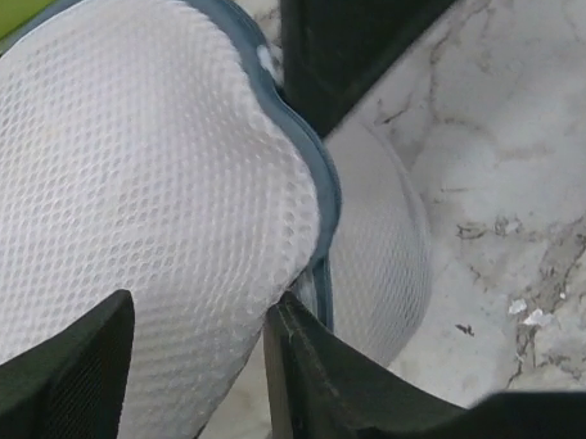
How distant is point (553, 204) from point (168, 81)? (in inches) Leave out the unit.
8.1
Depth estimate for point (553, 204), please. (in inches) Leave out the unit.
11.0
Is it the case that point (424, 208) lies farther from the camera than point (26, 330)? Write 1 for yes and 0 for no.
1
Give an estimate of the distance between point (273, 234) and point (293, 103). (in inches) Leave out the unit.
1.3
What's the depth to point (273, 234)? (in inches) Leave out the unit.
5.2
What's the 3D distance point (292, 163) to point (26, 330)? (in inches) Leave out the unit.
3.5
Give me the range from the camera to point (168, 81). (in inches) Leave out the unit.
5.8
